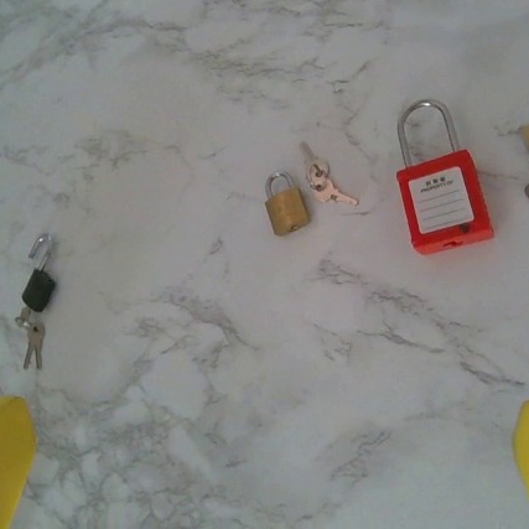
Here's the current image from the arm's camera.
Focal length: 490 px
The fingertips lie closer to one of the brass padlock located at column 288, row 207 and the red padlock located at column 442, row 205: the red padlock.
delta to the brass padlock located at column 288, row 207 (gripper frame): Right by 0.9 cm, down by 4.1 cm, forward by 21.8 cm.
